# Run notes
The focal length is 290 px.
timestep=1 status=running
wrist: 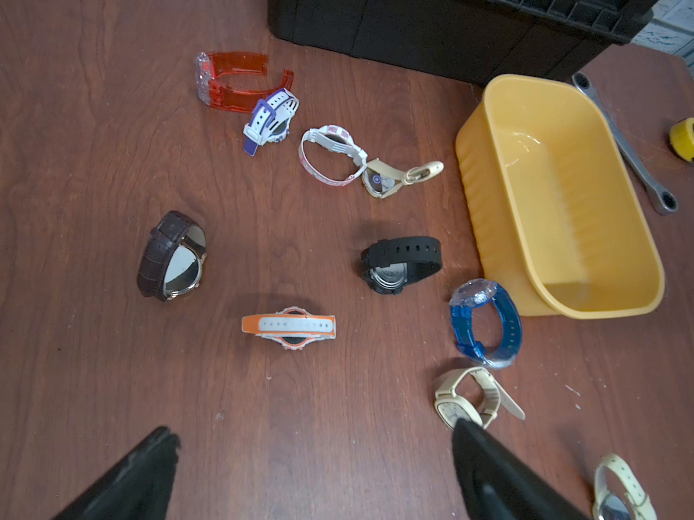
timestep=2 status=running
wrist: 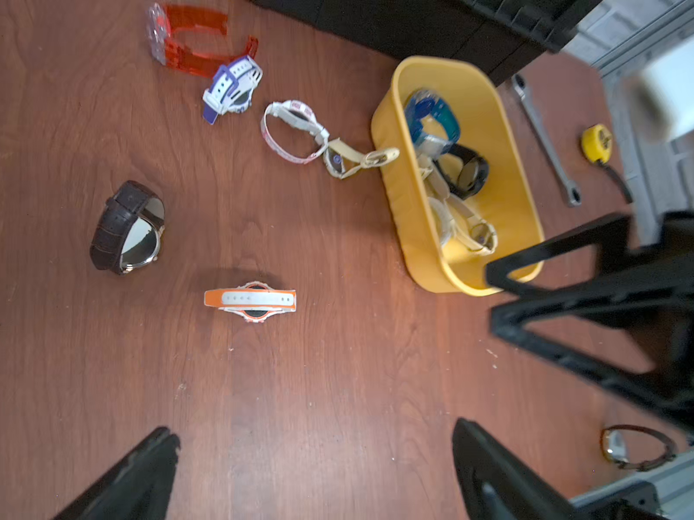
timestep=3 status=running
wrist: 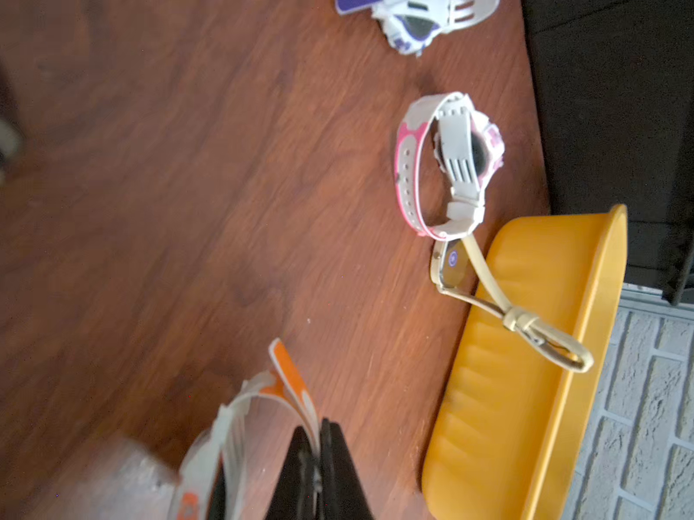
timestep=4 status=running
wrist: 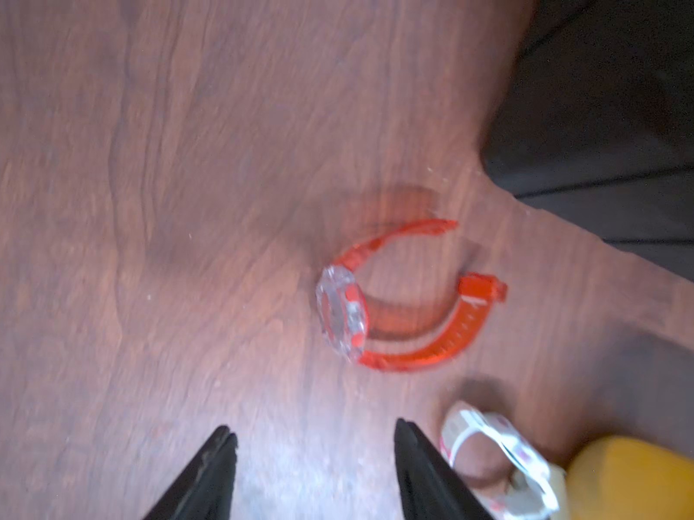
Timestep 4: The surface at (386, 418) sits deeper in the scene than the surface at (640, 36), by 8 cm.
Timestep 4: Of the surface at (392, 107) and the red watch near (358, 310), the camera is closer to the red watch near (358, 310).
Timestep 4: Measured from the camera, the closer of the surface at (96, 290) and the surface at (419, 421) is the surface at (96, 290).
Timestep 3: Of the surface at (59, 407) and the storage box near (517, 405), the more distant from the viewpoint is the storage box near (517, 405).
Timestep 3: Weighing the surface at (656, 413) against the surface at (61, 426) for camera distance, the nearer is the surface at (61, 426).
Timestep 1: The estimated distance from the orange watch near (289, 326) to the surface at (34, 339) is 19 cm.
